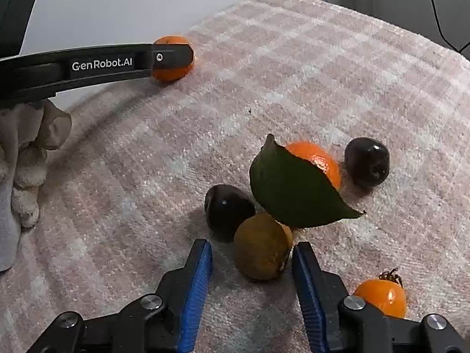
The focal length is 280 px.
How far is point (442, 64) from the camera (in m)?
0.187
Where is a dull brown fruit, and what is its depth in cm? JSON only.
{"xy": [263, 242], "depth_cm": 11.1}
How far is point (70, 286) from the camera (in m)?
0.124
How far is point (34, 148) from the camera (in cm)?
14.0
